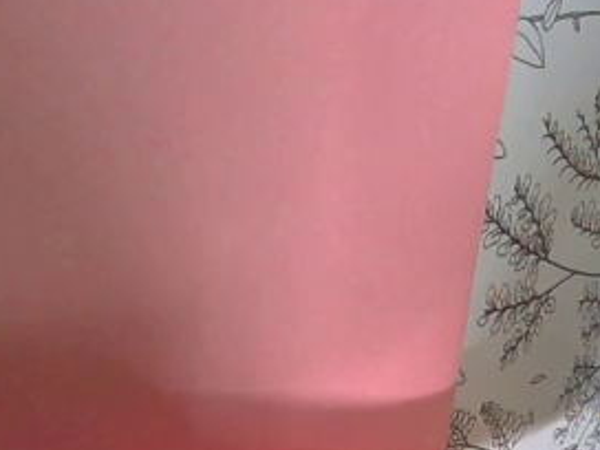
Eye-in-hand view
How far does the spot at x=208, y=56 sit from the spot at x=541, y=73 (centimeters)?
6.5
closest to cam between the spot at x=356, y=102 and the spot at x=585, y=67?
spot at x=356, y=102
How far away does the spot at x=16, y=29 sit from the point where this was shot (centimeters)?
7.7
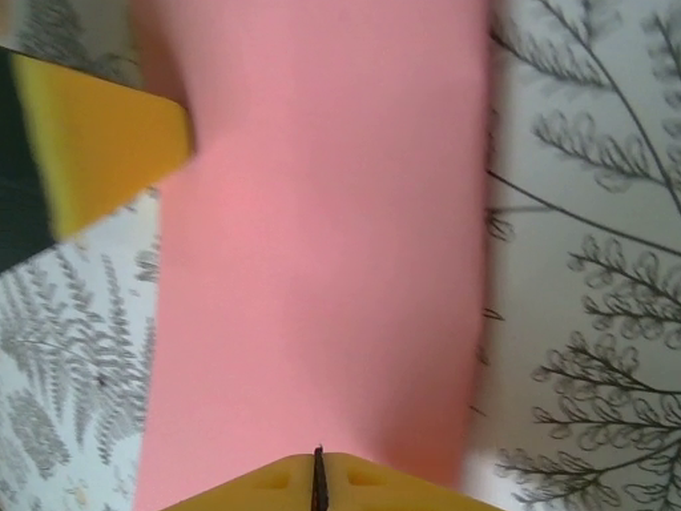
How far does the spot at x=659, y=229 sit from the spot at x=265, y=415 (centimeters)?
10.0
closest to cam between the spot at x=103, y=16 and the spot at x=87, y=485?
spot at x=103, y=16
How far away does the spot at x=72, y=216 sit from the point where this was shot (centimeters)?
10.1
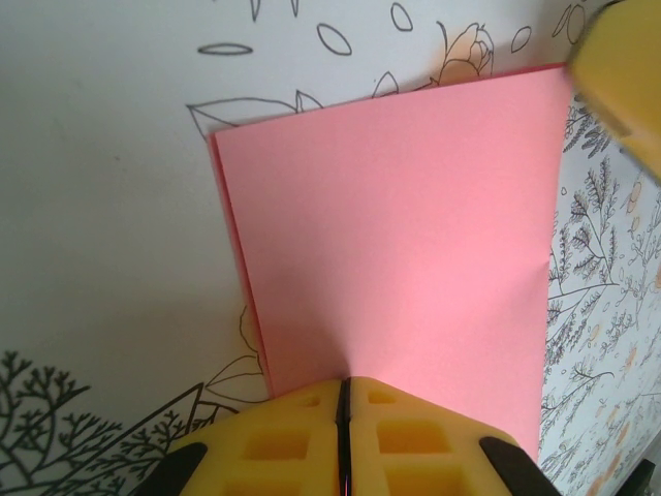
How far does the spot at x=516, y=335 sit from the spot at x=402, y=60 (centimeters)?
10.6
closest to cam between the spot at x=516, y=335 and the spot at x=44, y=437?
spot at x=44, y=437
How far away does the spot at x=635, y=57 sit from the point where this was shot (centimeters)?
7.8
